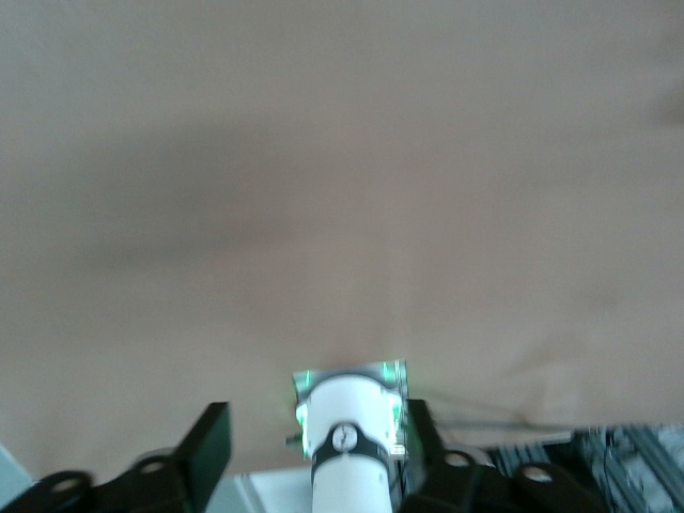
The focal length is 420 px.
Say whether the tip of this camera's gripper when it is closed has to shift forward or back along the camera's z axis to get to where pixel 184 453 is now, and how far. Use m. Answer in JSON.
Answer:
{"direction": "back", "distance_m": 0.045}

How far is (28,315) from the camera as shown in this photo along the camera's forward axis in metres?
0.62

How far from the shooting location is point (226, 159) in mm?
510

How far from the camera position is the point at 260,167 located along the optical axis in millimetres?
517

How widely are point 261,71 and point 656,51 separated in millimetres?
444

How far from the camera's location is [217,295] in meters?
0.61

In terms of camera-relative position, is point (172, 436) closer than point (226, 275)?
No

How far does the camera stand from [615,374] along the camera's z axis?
730mm

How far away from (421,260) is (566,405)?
1.461 ft

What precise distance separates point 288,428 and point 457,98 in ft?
2.07

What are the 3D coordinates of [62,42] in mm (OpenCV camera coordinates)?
(-302, -234, 439)

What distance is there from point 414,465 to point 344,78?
1.411 feet

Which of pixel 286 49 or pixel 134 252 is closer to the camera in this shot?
pixel 286 49

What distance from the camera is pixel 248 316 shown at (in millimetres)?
636

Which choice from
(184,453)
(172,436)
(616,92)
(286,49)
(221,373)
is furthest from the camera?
(172,436)

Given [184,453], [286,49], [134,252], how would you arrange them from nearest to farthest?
[184,453]
[286,49]
[134,252]

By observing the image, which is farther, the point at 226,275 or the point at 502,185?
the point at 226,275

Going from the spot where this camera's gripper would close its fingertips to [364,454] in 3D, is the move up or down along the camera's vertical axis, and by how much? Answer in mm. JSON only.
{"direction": "down", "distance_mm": 220}

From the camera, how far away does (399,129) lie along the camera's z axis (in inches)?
19.62

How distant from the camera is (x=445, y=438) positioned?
80.8 centimetres

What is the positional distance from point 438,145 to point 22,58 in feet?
1.56

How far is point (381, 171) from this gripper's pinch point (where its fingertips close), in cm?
40.4

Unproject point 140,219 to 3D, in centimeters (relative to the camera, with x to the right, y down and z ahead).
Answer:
(-27.2, -5.5, 54.8)

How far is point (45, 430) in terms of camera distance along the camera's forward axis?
0.76 meters

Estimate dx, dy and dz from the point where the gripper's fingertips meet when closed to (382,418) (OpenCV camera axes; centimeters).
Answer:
(7.1, 19.7, 51.7)

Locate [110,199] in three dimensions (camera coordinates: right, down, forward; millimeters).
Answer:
(-303, -80, 531)

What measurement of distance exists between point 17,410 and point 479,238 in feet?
2.75
